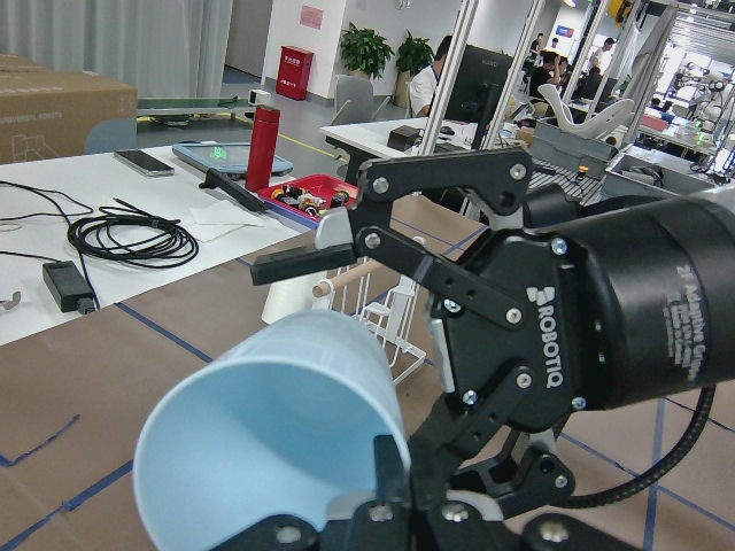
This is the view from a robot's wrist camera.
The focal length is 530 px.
**How far from the camera would you say point <201, 263> is?**
103.0 cm

**Could you check if point <623, 237> is closer to the camera than 40 cm? Answer yes or no.**
yes

**Is it point <470, 304> or point <109, 286> that's closer to the camera?**
point <470, 304>

**What is the true 3D distance from point <53, 28> to point <201, 263>?**
312.9 cm

**Based on this photo, what's the distance between point <13, 483> and point <109, 286>?**
47.2 cm

**As seen in the photo, which lies farther from the camera: point <289, 309> or point <13, 483>?**
point <289, 309>

**Estimate depth: point <53, 28>.**
324.3 cm

